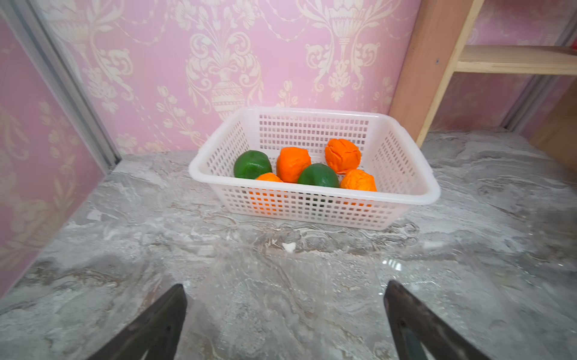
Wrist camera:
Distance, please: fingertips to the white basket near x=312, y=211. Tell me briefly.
I estimate 8.9 inches.
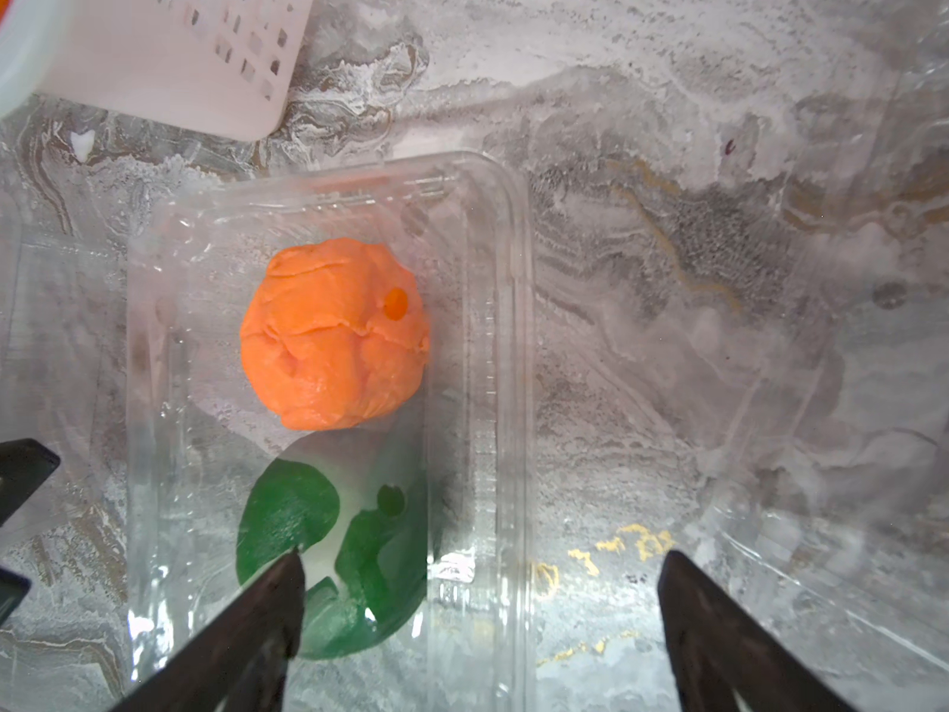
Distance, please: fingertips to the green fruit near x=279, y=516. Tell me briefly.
I estimate 2.9 inches.
